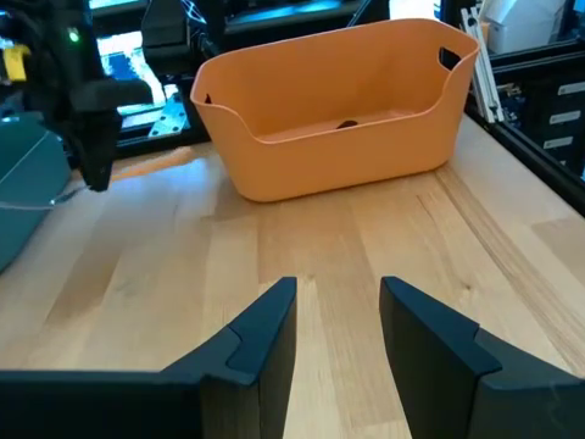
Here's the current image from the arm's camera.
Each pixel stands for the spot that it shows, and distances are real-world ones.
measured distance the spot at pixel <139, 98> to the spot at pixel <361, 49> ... 28.8 centimeters.
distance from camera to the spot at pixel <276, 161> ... 38.3 centimeters.
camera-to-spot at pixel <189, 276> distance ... 35.4 centimeters.
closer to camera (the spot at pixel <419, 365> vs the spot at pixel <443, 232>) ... The spot at pixel <419, 365>.
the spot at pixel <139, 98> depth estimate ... 32.2 centimeters.
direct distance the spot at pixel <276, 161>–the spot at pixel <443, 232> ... 16.7 centimeters.
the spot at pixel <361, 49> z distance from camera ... 48.6 centimeters.
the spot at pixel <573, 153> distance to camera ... 61.9 centimeters.
